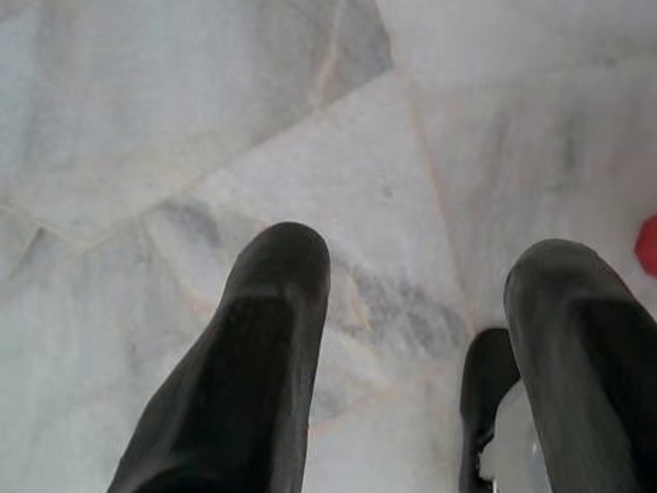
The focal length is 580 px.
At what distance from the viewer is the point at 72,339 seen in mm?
713

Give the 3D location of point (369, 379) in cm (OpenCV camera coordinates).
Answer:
(4.7, 15.1, 65.1)

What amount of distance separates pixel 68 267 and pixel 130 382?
6.39 inches

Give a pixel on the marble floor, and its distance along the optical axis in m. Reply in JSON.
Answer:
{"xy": [134, 85], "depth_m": 0.757}

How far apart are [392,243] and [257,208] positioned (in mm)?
168

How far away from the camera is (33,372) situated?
71.5cm

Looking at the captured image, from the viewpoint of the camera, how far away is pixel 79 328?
71.4cm

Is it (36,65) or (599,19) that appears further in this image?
(36,65)

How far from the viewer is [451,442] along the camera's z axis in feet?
2.056

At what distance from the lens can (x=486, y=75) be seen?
2.264 feet

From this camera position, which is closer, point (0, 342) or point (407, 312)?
point (407, 312)

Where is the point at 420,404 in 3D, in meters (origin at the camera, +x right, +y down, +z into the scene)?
(0.103, 0.178, 0.638)

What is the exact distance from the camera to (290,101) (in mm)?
719

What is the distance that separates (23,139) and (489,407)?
66.3cm

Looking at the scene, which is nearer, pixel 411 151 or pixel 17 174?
pixel 411 151

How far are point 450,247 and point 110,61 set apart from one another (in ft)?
1.643

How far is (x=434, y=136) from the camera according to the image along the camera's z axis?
2.249 feet

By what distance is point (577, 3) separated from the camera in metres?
0.694
